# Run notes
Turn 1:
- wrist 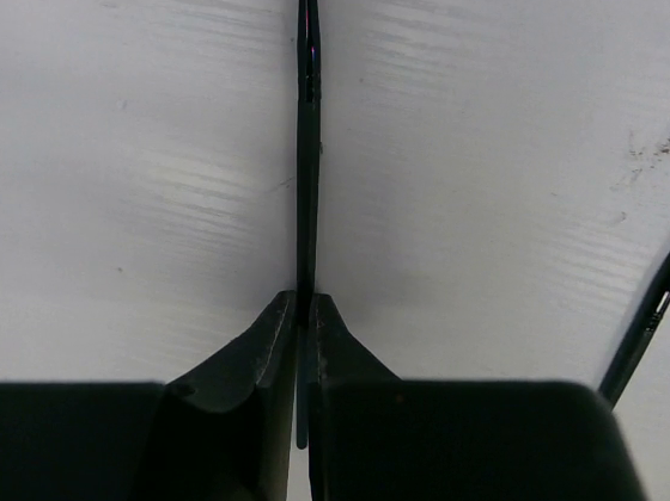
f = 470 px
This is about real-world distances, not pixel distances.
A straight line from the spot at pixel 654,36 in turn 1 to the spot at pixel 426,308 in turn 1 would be 95mm long.
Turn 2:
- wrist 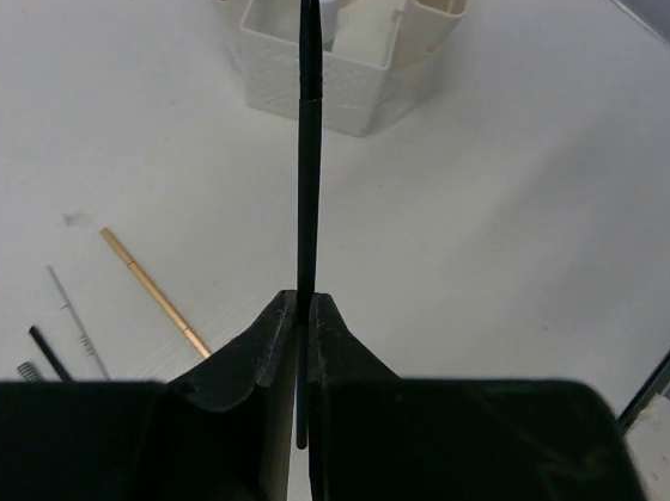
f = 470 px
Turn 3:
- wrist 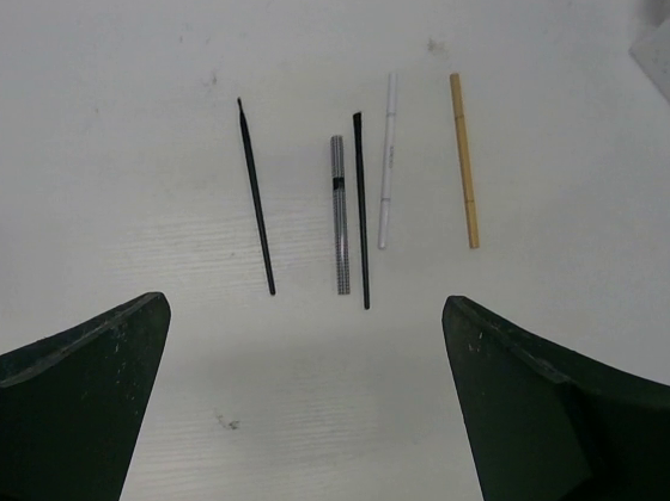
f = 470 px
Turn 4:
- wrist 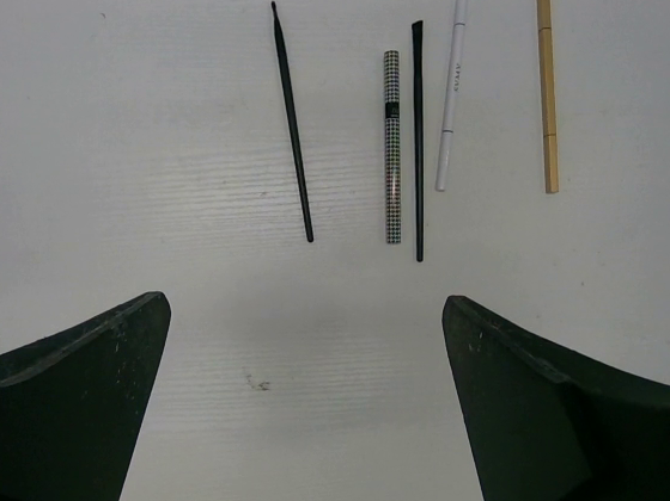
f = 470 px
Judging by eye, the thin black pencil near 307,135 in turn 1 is 126mm from the camera.
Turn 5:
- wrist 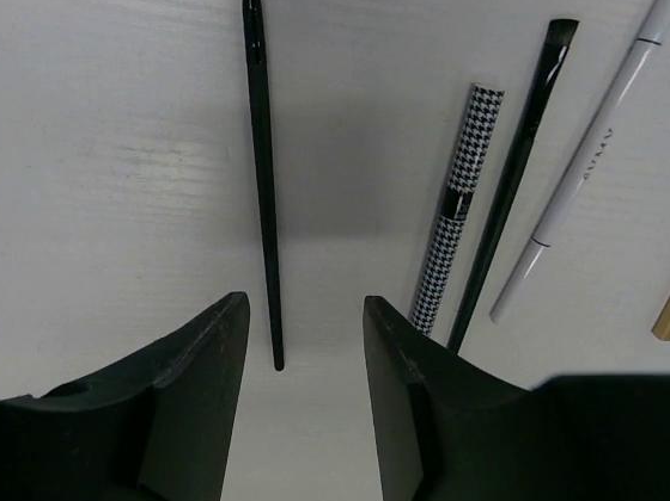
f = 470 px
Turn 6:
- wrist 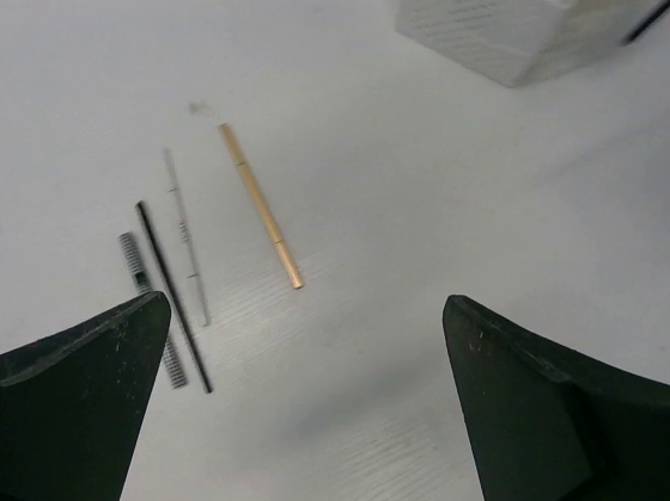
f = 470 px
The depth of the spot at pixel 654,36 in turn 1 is 119mm.
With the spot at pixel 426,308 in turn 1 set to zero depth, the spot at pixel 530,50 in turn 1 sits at -33mm.
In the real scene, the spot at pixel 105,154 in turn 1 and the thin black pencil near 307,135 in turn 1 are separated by 57mm, point to point.
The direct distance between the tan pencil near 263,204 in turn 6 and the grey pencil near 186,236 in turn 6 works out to 66mm.
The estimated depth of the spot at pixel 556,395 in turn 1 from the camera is 34mm.
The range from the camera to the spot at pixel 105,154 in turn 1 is 128mm.
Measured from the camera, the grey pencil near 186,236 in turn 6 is 371mm away.
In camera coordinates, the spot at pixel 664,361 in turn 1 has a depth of 164mm.
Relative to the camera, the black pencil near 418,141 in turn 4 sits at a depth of 316mm.
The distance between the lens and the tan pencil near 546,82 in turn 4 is 320mm.
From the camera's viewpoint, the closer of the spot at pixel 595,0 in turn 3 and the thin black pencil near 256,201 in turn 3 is the thin black pencil near 256,201 in turn 3.
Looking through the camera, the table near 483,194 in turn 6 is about 384mm away.
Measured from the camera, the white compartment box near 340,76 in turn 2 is 376mm away.
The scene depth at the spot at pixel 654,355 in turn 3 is 402mm.
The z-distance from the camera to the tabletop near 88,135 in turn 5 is 147mm.
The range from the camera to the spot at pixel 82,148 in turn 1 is 127mm.
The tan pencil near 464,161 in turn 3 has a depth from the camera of 395mm.
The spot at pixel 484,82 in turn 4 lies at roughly 320mm from the camera.
